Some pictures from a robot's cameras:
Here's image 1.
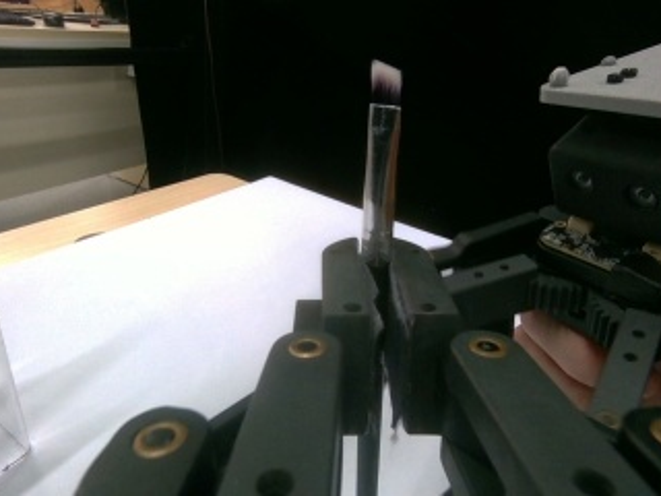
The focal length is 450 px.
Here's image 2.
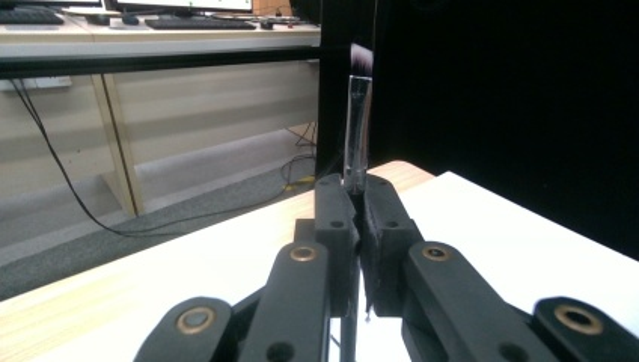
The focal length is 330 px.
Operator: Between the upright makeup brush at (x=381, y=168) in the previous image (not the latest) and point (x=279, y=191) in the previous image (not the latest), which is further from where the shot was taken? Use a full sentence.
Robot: Looking at point (x=279, y=191) in the previous image (not the latest) and the upright makeup brush at (x=381, y=168) in the previous image (not the latest), the one further back is point (x=279, y=191) in the previous image (not the latest).
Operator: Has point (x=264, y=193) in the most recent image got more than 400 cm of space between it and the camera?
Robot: no
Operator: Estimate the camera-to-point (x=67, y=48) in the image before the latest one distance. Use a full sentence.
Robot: Point (x=67, y=48) in the image before the latest one is at a depth of 101.6 cm.
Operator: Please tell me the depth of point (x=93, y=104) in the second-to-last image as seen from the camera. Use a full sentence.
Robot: The range from the camera to point (x=93, y=104) in the second-to-last image is 152.6 cm.
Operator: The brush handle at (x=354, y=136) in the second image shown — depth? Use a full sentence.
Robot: The brush handle at (x=354, y=136) in the second image shown lies at roughly 9.2 cm from the camera.
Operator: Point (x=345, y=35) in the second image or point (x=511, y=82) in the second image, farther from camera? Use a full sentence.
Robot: Between point (x=345, y=35) in the second image and point (x=511, y=82) in the second image, the object deeper in the scene is point (x=345, y=35) in the second image.
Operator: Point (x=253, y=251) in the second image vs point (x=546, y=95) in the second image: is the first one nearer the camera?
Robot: yes
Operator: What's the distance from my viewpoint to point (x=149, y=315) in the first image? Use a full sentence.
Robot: The estimated depth of point (x=149, y=315) in the first image from the camera is 33.8 cm.
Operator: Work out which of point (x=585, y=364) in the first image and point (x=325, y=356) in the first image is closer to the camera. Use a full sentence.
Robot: Of point (x=585, y=364) in the first image and point (x=325, y=356) in the first image, the one in front from the camera's view is point (x=325, y=356) in the first image.
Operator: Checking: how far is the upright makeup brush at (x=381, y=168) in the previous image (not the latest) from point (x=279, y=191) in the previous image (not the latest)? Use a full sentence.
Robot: The distance of the upright makeup brush at (x=381, y=168) in the previous image (not the latest) from point (x=279, y=191) in the previous image (not the latest) is about 50.8 cm.
